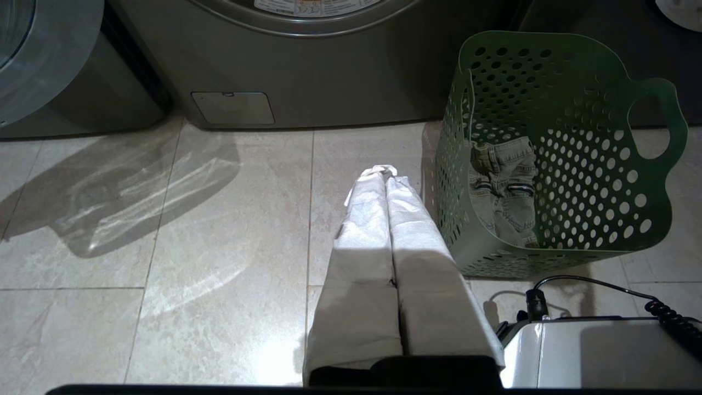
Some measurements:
(1) Can you measure the spot at (38,145) to the tile floor @ (164,219)? Reply in plain English.
Solution: 39.4 centimetres
(2) Can you measure the spot at (124,347) to the spot at (225,317)? Reply in plain English.
Solution: 19.2 centimetres
(3) Can you measure the spot at (278,254) to the spot at (4,360)? Reply in plain English.
Solution: 53.6 centimetres
(4) Can you measure the spot at (397,109) to the spot at (571,120)? Reply in plain English.
Solution: 35.2 centimetres
(5) Depth to the tile floor @ (164,219), please. Reply in plain English.
Solution: The tile floor @ (164,219) sits about 77.3 centimetres away.
(6) Check whether the spot at (38,145) lies at a greater depth than the spot at (225,317).
Solution: yep
(7) Say which is more distant from the camera: the spot at (397,109) or the spot at (571,120). Reply in plain English.
Solution: Farther: the spot at (397,109)
(8) From where this photo was taken, how far away is the spot at (4,360)? Reply in plain English.
Solution: 65.6 centimetres.
